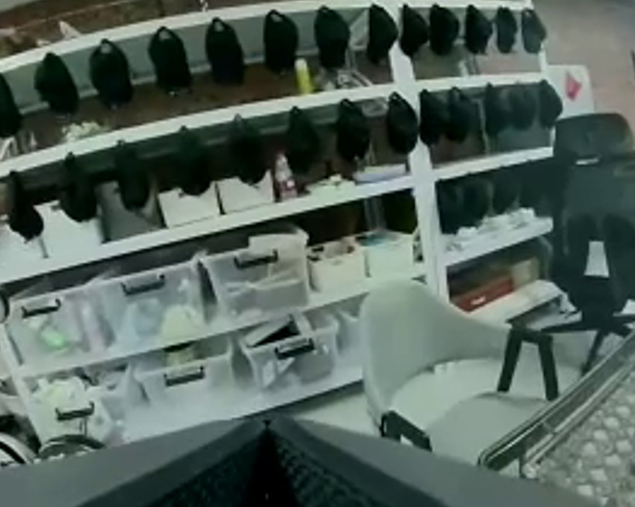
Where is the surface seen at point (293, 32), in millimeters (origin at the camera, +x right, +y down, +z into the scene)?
(-80, -887, 1324)

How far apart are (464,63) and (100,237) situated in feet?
7.66

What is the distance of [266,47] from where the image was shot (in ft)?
4.42

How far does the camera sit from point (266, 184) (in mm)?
1547

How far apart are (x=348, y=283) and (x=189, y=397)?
87.9cm

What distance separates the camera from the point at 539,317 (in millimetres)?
2098

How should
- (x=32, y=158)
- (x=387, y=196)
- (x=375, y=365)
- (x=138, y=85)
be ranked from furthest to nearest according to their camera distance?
(x=387, y=196) > (x=138, y=85) > (x=32, y=158) > (x=375, y=365)

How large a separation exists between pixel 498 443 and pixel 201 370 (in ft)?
3.96

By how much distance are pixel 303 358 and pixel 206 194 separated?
32.76 inches

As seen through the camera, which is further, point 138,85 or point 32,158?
point 138,85

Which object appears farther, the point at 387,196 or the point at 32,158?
the point at 387,196

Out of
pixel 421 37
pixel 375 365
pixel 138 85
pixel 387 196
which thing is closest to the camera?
pixel 375 365

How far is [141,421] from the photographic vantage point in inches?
57.54

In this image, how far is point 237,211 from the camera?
58.12 inches

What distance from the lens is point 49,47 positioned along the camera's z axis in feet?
3.54

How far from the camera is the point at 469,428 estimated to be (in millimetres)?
861

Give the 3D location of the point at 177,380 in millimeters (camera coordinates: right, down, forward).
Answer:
(-575, 536, 1405)

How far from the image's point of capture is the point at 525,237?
6.332 feet

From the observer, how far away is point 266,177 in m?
1.54

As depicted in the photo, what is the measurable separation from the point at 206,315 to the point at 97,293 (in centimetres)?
44.6

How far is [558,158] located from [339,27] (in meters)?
1.07

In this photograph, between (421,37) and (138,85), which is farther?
(138,85)

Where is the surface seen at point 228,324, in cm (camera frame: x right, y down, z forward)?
(-37.0, 30.1, 147.8)
